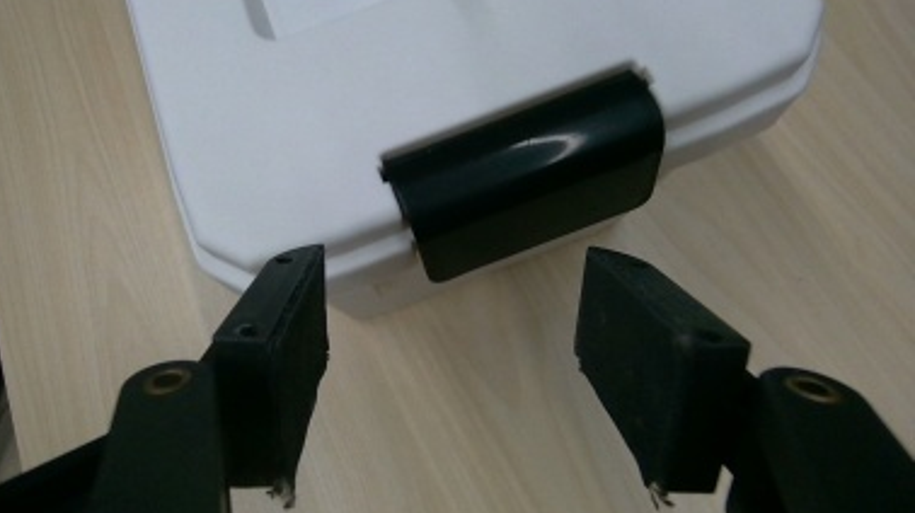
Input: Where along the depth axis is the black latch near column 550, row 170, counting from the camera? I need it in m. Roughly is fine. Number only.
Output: 0.13
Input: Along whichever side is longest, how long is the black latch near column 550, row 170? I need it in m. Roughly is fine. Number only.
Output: 0.07
